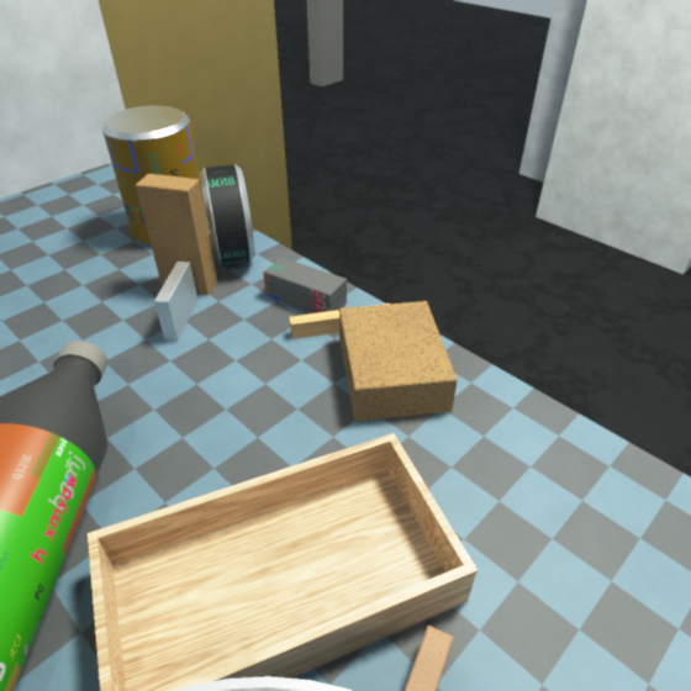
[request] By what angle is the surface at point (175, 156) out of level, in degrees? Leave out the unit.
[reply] 90
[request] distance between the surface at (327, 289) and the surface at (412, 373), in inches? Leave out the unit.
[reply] 4.6
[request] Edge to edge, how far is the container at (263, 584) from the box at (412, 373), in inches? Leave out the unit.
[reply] 1.6
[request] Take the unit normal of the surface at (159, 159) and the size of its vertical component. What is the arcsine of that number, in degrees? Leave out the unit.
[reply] 0
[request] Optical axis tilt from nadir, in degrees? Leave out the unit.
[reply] 49
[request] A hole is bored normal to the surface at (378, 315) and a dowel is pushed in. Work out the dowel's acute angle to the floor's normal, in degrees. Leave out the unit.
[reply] 0
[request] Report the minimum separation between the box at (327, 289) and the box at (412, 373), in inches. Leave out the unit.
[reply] 1.0
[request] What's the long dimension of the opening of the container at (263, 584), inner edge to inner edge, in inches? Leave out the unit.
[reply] 6.4
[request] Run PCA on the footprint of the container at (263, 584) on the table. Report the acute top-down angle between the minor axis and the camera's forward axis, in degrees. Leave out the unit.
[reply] 22
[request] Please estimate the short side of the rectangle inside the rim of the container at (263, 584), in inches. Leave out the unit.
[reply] 3.2
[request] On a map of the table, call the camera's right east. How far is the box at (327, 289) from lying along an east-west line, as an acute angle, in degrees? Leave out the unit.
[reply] 31
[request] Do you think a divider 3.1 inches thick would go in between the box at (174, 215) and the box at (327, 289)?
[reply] no
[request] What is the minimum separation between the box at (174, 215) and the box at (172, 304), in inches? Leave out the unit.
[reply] 0.3
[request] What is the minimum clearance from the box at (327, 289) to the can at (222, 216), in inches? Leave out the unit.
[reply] 1.0
